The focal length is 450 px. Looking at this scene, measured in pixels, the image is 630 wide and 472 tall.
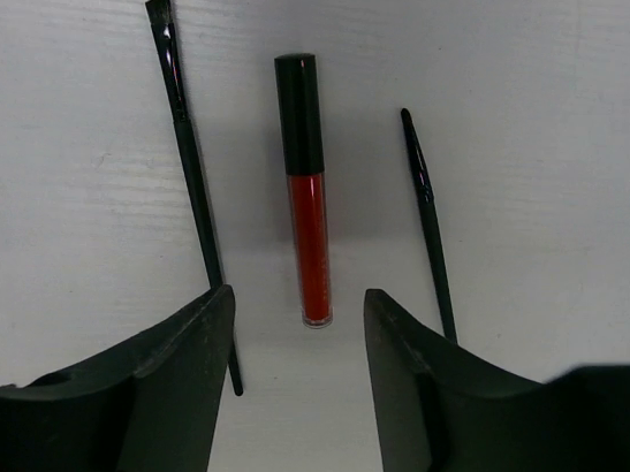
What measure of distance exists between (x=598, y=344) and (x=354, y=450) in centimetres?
13.2

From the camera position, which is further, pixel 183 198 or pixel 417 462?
pixel 183 198

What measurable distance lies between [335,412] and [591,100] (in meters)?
0.172

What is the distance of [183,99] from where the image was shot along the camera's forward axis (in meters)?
0.148

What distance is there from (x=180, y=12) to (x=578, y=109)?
14.2 cm

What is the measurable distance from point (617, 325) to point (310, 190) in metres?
0.164

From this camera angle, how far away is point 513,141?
166 millimetres

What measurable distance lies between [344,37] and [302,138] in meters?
0.035

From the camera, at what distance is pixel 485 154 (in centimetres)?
16.8

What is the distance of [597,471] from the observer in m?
0.032

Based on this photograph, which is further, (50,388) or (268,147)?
(268,147)

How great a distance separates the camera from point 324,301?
179 millimetres

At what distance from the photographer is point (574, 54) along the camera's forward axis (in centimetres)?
15.5

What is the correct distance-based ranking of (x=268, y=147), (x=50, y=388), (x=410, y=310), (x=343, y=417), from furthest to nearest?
1. (x=343, y=417)
2. (x=410, y=310)
3. (x=268, y=147)
4. (x=50, y=388)

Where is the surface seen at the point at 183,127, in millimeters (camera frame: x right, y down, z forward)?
(-44, -36, 151)

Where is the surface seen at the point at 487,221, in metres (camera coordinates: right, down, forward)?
(0.069, -0.006, 0.180)

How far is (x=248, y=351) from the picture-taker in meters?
0.198

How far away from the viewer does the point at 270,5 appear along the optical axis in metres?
0.141

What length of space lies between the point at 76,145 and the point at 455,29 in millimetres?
134

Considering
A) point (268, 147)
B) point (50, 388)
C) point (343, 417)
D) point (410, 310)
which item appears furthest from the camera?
point (343, 417)

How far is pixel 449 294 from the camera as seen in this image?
19.2cm

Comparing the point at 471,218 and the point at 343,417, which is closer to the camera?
the point at 471,218

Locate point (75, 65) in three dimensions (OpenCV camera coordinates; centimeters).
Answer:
(-7.7, -5.5, 14.3)
